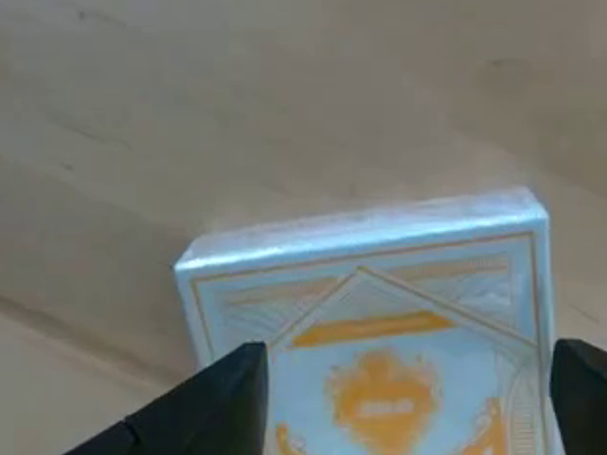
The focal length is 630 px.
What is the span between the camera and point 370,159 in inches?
4.75

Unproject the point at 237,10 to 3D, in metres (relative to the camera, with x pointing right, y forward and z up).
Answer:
(-0.012, 0.116, 0.039)

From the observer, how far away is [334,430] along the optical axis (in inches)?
4.71

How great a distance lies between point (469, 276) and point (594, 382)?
0.03 metres

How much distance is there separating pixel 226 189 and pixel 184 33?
3.0 cm

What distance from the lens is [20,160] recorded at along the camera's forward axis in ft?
0.42

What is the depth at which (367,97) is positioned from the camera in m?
0.12

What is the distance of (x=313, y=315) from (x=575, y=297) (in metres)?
0.06

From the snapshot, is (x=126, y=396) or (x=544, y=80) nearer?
(x=544, y=80)

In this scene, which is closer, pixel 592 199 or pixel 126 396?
pixel 592 199

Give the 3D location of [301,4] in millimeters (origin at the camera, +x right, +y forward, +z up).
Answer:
(0, 114, 40)

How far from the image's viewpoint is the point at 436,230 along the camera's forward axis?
0.11 meters

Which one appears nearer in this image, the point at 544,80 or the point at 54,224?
the point at 544,80

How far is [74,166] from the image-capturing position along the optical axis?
0.422 feet

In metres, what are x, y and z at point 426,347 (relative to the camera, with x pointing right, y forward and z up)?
(0.023, 0.113, -0.022)

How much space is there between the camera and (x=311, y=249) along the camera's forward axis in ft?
0.36

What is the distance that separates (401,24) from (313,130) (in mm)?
25

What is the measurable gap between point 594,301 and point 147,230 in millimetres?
93

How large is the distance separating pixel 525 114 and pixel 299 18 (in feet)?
0.15

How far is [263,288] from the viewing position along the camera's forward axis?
0.11 meters

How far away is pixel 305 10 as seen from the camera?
11.4cm
